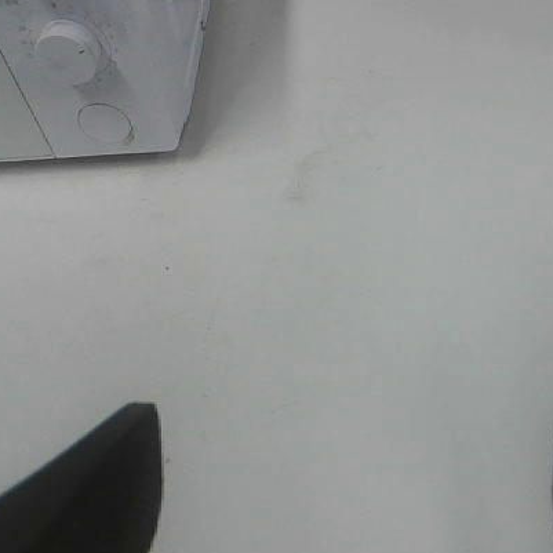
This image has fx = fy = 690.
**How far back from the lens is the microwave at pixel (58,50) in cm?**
43.2

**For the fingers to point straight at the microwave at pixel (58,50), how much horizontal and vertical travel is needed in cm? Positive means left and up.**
18.0, 4.6

